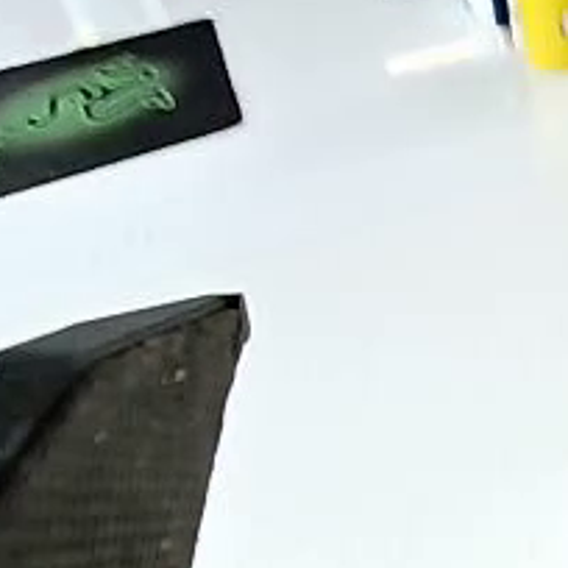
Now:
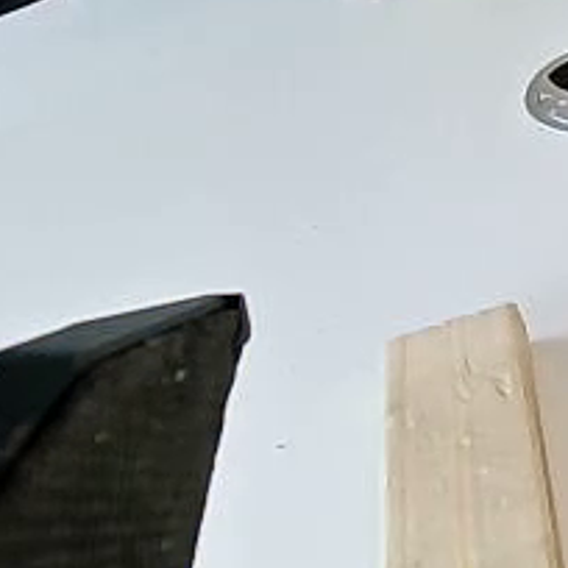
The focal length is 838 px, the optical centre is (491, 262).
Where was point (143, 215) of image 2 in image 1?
[375, 337]
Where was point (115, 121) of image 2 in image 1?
[332, 249]
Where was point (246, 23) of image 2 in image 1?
[430, 172]
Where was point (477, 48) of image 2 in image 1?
out of view
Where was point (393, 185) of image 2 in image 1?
out of view
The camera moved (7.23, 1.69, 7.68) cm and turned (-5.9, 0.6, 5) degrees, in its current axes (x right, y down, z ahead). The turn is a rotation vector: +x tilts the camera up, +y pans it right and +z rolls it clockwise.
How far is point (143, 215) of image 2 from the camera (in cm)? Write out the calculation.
Match in image 1: (375, 337)
Lens distortion: small
With the camera's turn undone = (375, 337) rotated by (5.9, -0.6, -5) degrees = (370, 261)
Parallax in x = 370 - 143 = 227 px
Pixels from centre = 370 - 491 = -121 px
Depth = (focal length * move right - pixels from centre * move ahead) / parallax = (838 * 7.23 - (-121) * 7.68) / 227 = (6058.74 - (-929.28)) / 227 = 6988.02 / 227 = 30.8 cm
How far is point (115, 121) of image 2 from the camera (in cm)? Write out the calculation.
Match in image 1: (332, 249)
Lens distortion: small
With the camera's turn undone = (332, 249) rotated by (5.9, -0.6, -5) degrees = (318, 177)
Parallax in x = 318 - 115 = 203 px
Pixels from centre = 318 - 491 = -173 px
Depth = (focal length * move right - pixels from centre * move ahead) / parallax = (838 * 7.23 - (-173) * 7.68) / 203 = (6058.74 - (-1328.64)) / 203 = 7387.38 / 203 = 36.4 cm
